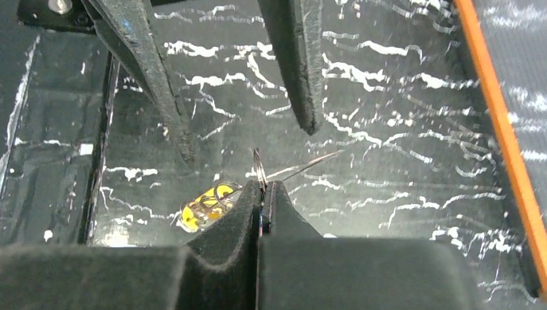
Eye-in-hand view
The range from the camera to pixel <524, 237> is 14.5 inches.
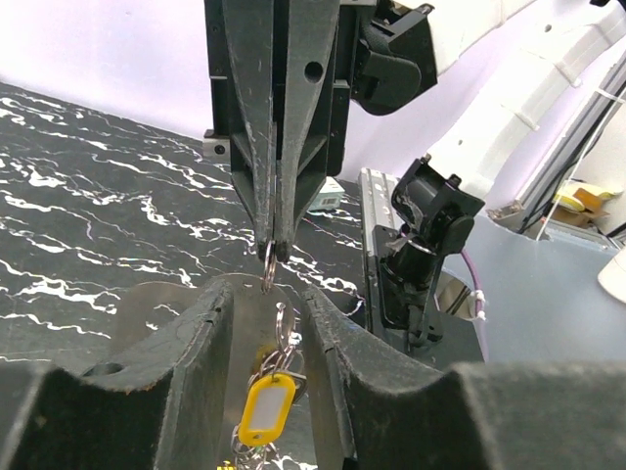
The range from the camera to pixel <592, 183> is 116.3 inches.
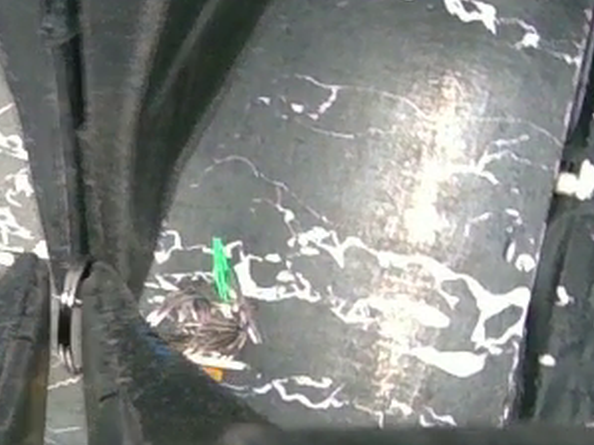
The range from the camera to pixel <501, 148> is 14.6 inches.
